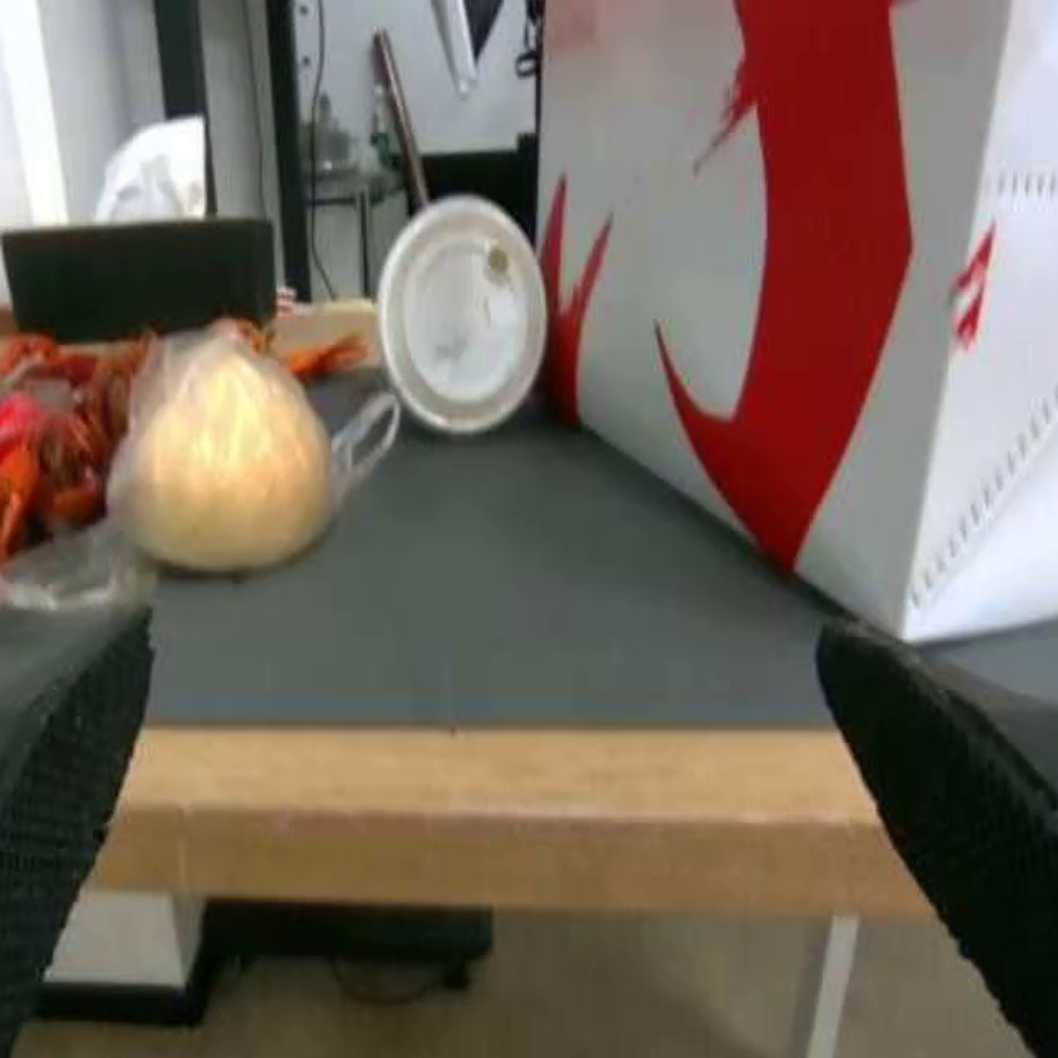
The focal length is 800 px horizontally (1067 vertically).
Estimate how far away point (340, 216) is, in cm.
184.9
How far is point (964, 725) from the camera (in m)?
0.09
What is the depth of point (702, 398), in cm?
31.0
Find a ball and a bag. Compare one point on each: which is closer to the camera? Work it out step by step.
Ball: at (219, 458), depth ≈ 29.8 cm
Bag: at (878, 282), depth ≈ 22.8 cm
Depths: 22.8 < 29.8
Answer: bag
